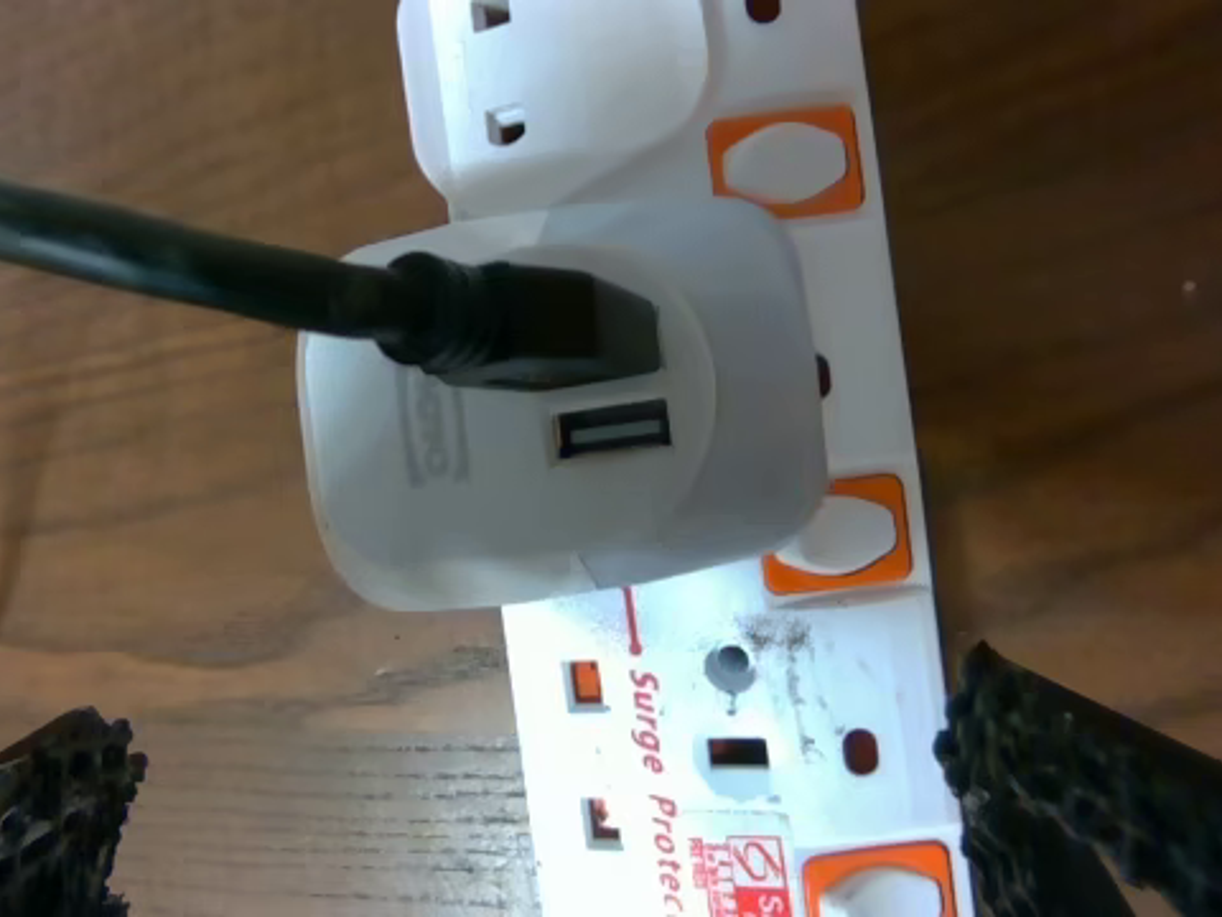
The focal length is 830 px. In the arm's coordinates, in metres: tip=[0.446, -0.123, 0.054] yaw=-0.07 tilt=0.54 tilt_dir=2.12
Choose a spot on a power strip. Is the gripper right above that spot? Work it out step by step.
Power strip: at (731, 686)
Spot straight below the gripper: (583, 675)
Offset right in the picture ≈ 0.023 m
Offset up in the picture ≈ 0.001 m
Picture right, in the arm's axes = (cos(yaw), sin(yaw)) = (cos(-0.07), sin(-0.07)) = (0.998, -0.070)
Picture up, in the arm's axes = (-sin(yaw), cos(yaw)) = (0.070, 0.998)
Move = offset right * picture right + offset up * picture up = 0.023 * (0.998, -0.070) + 0.001 * (0.070, 0.998) = (0.023, -0.001) m
Target = tip + move = (0.446, -0.123) + (0.023, -0.001) = (0.469, -0.124) m
Length of the move = sqrt(0.023^2 + (-0.001)^2) = 0.023 m
Lined up (within 0.02 m)? 0.023 >= 0.02, so no
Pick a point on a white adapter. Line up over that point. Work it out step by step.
White adapter: at (500, 497)
Spot straight below the gripper: (583, 675)
Offset right in the picture ≈ -0.001 m
Offset up in the picture ≈ 0.030 m
Picture right, in the arm's axes = (cos(yaw), sin(yaw)) = (cos(-0.07), sin(-0.07)) = (0.998, -0.070)
Picture up, in the arm's axes = (-sin(yaw), cos(yaw)) = (0.070, 0.998)
Move = offset right * picture right + offset up * picture up = -0.001 * (0.998, -0.070) + 0.030 * (0.070, 0.998) = (0.001, 0.030) m
Target = tip + move = (0.446, -0.123) + (0.001, 0.030) = (0.447, -0.093) m
Length of the move = sqrt(0.001^2 + 0.030^2) = 0.030 m
Lined up already (within 0.02 m)? 0.030 >= 0.02, so no
